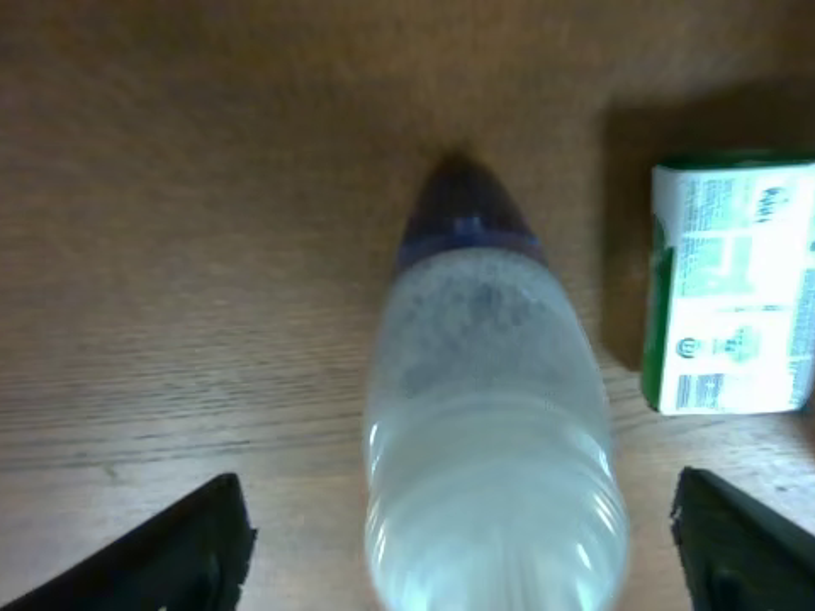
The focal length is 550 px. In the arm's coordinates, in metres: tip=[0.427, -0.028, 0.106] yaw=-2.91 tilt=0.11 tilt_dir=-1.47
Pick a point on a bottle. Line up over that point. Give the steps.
Bottle: at (493, 408)
Going straight down, the gripper lands at: (463, 502)
Offset right in the image ~ 0.004 m
Offset up in the image ~ 0.018 m
Image right, in the arm's axes = (cos(yaw), sin(yaw)) = (cos(-2.91), sin(-2.91)) = (-0.973, -0.230)
Image up, in the arm's axes = (-sin(yaw), cos(yaw)) = (0.230, -0.973)
Move = offset right * image right + offset up * image up = 0.004 * (-0.973, -0.230) + 0.018 * (0.230, -0.973) = (0.000, -0.018) m
New position = tip + move = (0.427, -0.028) + (0.000, -0.018) = (0.427, -0.046) m
Length of the move = sqrt(0.000**2 + (-0.018)**2) = 0.018 m
Lined up before the move (within 0.02 m)? 0.018 < 0.02, so yes
